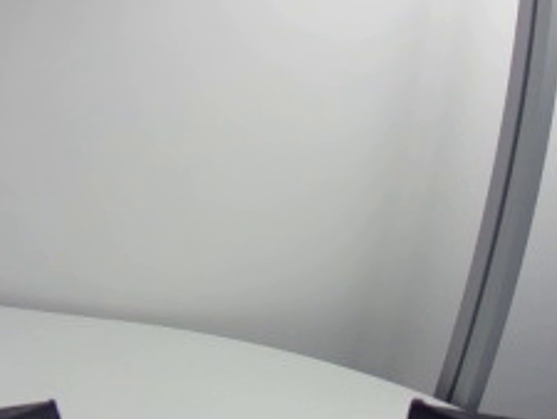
Question: In this image, is the surface at (540, 296) over 200 cm away from the camera?
Answer: no

Question: Distance, the surface at (226, 226) to the surface at (540, 296)? [centimetres]
Answer: about 65.9 cm

Question: please estimate depth for the surface at (493, 330)
[centimetres]
Answer: about 69.0 cm

Question: the depth at the surface at (226, 226)? [centimetres]
Answer: about 82.5 cm

